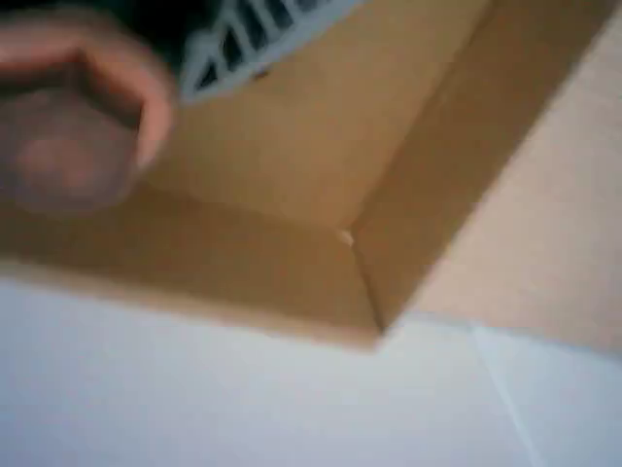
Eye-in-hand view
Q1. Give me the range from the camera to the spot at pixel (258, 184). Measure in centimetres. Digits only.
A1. 15

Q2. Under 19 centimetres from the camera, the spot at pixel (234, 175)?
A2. Yes

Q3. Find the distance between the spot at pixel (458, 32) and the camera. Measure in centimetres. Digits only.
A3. 13

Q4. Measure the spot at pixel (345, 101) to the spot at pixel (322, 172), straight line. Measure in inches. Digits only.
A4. 1

